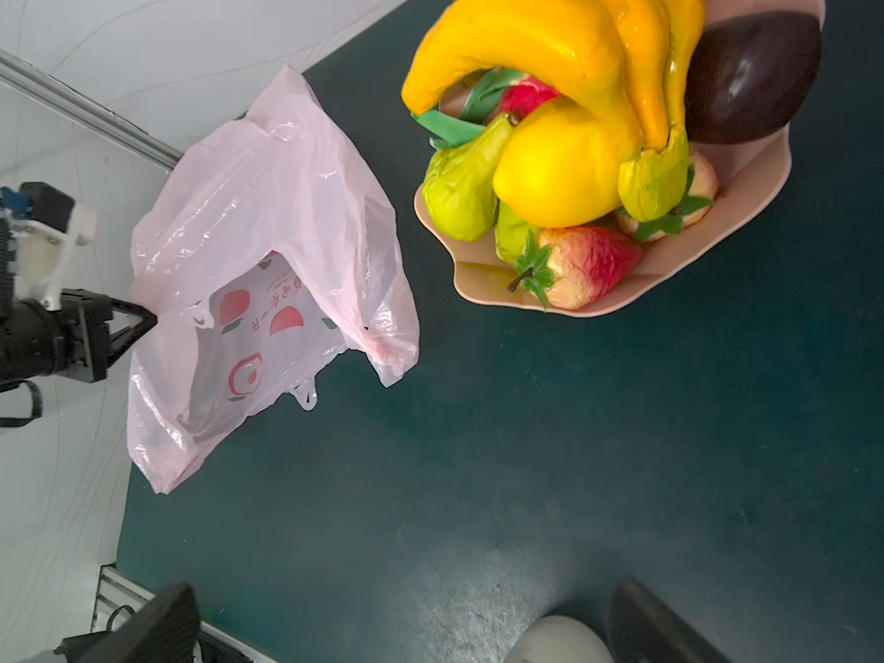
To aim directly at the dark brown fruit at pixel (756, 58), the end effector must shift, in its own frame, up.
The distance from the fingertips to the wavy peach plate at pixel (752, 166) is 29.3 cm.
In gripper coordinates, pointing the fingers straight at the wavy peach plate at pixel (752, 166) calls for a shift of 20.0 cm right and 7.9 cm up.
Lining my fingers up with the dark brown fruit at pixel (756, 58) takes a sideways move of 17.1 cm right.
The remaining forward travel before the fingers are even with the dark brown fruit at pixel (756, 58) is 18.2 cm.
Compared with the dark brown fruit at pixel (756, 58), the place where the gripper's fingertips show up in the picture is lower.
